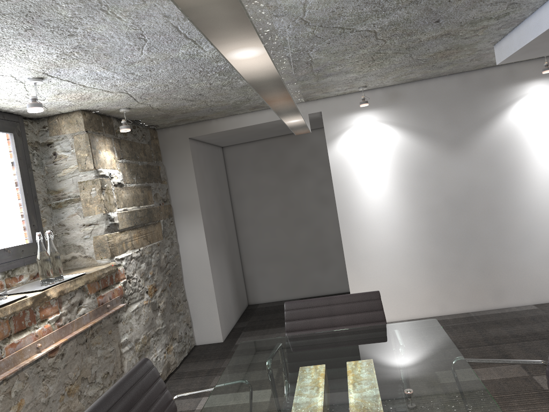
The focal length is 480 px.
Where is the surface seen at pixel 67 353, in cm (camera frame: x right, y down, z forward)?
(-113, 81, 261)

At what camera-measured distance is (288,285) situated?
19.4 ft

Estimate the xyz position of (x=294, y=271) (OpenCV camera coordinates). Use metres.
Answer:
(0.24, 0.81, 5.90)

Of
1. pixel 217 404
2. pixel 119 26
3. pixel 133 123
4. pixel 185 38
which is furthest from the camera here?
pixel 133 123

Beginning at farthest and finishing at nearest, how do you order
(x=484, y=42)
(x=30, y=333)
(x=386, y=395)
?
(x=484, y=42)
(x=30, y=333)
(x=386, y=395)

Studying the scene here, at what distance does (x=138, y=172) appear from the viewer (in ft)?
13.1

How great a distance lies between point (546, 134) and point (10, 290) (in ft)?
14.1

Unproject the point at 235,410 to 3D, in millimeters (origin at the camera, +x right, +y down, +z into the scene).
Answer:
(-129, 668, 1553)

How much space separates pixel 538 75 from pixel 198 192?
127 inches

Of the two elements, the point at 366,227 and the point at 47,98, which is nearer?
the point at 47,98

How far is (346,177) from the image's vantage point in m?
4.41

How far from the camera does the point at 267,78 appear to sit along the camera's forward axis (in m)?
0.97

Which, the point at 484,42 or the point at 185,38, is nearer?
the point at 185,38

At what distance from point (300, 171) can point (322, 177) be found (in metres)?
0.28

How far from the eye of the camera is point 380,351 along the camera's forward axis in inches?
73.3

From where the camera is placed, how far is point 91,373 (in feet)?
9.26

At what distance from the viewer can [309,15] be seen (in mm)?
2155

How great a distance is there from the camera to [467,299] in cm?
433

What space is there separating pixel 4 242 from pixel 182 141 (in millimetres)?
2069

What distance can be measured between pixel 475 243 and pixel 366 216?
993 mm

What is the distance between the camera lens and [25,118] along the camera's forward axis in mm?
3232

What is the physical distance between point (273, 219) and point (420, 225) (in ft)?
6.72

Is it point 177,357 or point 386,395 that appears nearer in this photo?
point 386,395
